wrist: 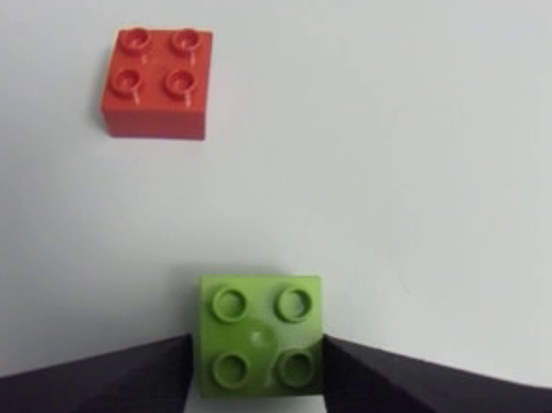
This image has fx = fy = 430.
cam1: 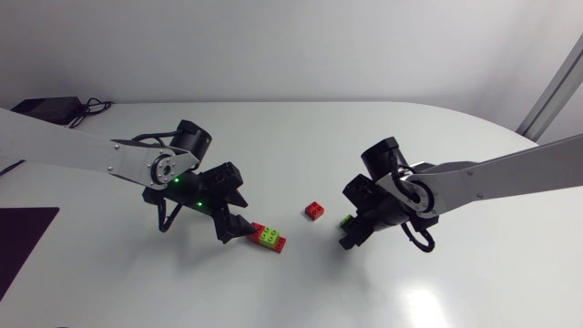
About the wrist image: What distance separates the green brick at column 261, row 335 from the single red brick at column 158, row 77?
About 3.1 in.
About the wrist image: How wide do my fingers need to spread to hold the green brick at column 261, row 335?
About 1.2 in.
